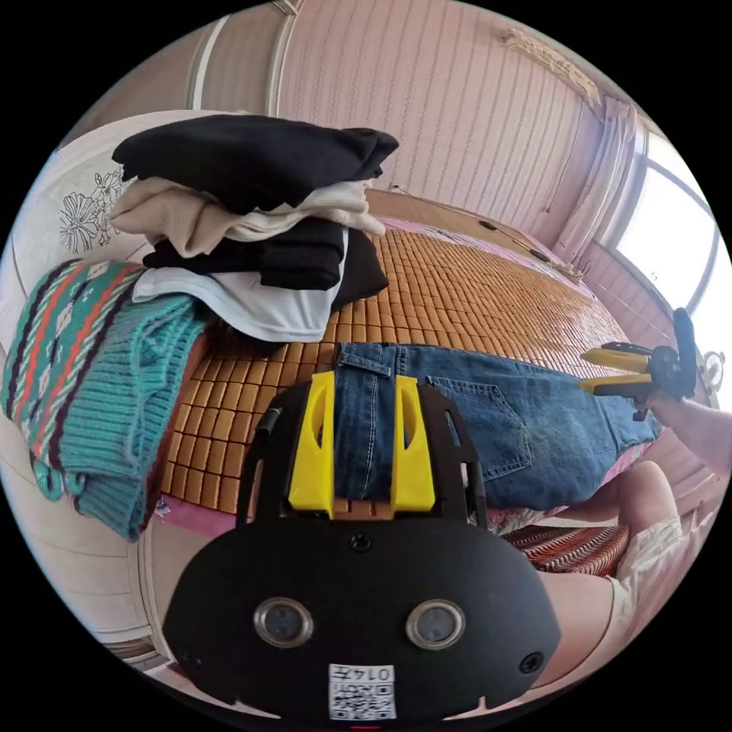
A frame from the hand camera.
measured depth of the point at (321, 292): 27.6 cm.
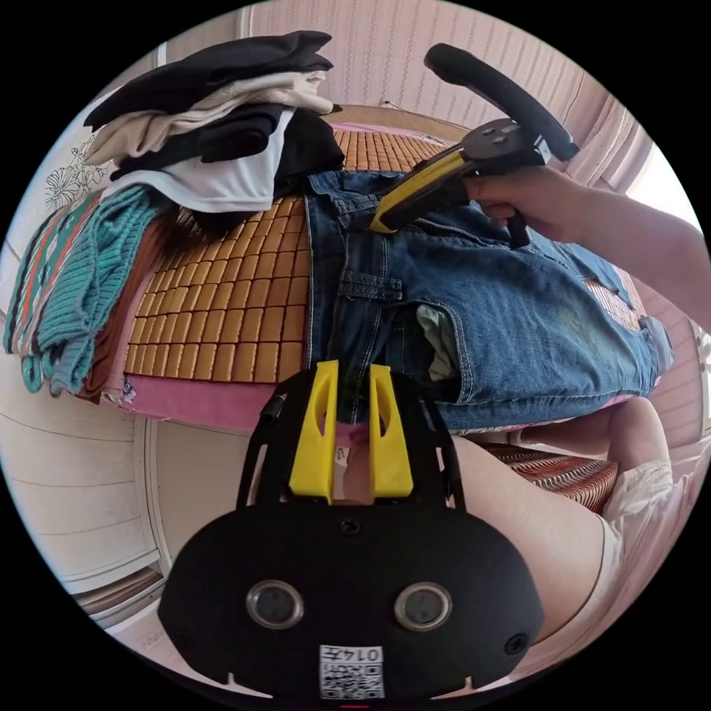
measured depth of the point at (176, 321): 20.9 cm.
